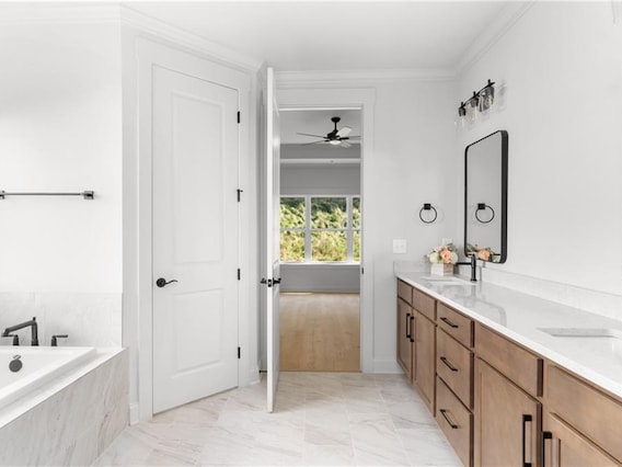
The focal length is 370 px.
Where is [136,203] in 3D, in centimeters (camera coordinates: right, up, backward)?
(-114, 20, -239)

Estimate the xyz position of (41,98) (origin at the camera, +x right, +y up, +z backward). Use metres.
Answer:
(-1.73, 0.87, -2.33)

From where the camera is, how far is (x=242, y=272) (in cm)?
294

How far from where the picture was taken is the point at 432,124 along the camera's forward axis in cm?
333

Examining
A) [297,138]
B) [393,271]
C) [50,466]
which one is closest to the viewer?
[50,466]

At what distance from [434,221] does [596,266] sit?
5.41ft

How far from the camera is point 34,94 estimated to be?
233 cm

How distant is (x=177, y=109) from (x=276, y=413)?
221 cm

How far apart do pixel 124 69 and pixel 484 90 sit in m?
2.42

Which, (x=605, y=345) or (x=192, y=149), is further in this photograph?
(x=192, y=149)

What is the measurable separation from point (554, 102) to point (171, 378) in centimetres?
287

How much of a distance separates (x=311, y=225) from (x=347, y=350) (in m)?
3.89

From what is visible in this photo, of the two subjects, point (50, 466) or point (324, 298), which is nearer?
point (50, 466)

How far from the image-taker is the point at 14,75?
2.34 meters

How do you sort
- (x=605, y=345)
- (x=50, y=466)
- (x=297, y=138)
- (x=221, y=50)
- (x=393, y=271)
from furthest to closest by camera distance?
(x=297, y=138), (x=393, y=271), (x=221, y=50), (x=50, y=466), (x=605, y=345)

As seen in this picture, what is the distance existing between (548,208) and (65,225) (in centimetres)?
285

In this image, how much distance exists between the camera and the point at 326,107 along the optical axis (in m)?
3.39

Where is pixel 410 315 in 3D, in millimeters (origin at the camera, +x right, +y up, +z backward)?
(740, -612, -2840)

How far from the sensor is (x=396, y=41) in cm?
277

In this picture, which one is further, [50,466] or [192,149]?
[192,149]

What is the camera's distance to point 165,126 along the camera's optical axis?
8.36 feet

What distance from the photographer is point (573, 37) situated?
6.12 feet

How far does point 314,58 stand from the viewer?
3025mm
